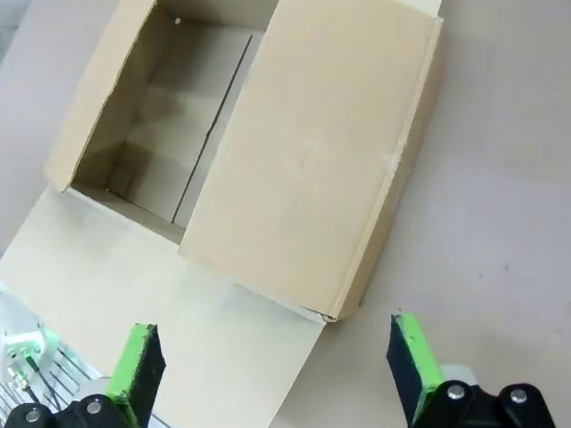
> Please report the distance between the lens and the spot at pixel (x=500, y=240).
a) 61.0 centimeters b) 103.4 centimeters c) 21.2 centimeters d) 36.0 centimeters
d
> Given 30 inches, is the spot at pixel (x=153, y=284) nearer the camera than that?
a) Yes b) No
a
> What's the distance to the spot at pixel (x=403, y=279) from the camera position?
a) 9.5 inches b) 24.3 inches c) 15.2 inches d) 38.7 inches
c
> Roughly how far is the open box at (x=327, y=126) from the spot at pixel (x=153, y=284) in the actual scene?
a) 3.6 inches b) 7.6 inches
b
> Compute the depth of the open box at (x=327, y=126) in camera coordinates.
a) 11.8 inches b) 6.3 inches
a
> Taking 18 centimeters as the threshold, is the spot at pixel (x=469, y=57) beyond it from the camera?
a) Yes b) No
a
